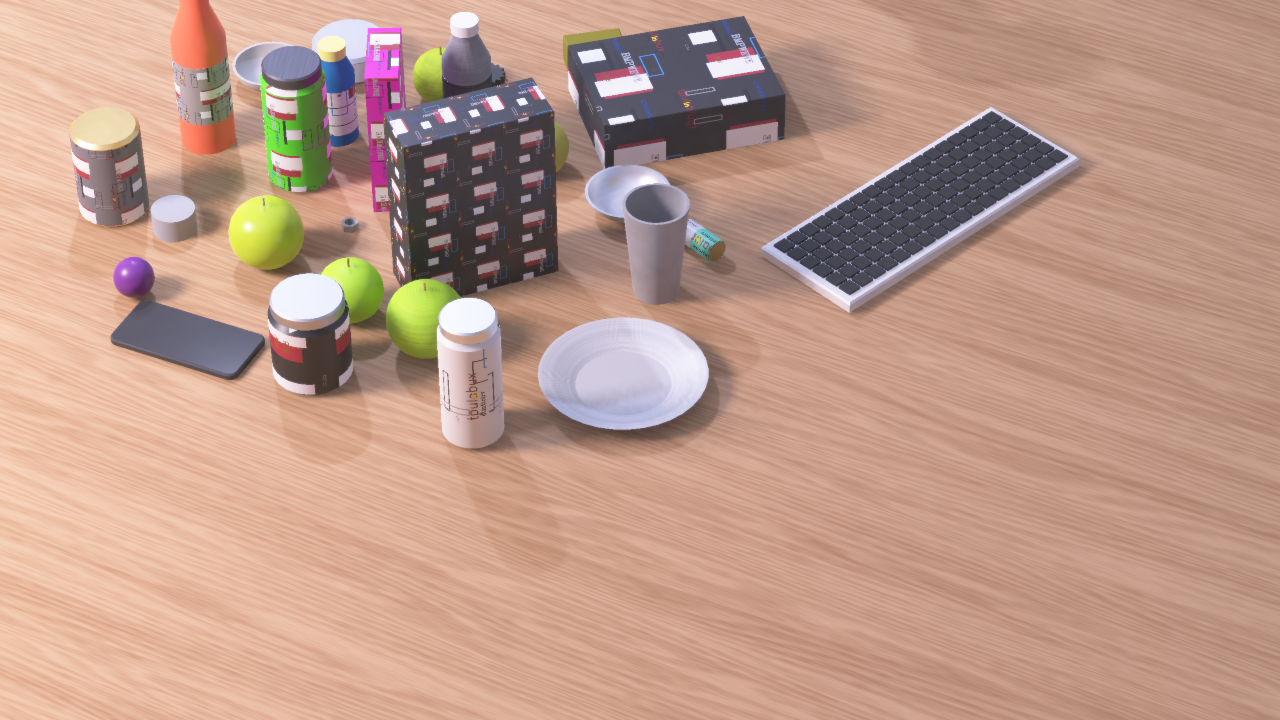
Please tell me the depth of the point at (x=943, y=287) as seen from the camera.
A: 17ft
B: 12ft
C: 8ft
B
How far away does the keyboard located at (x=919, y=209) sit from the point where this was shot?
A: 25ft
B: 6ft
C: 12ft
C
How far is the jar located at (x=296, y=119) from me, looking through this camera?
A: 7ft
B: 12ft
B
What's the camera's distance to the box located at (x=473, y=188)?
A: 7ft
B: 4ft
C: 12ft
C
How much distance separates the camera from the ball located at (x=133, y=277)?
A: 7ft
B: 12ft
B
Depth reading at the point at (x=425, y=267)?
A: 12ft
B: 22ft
A
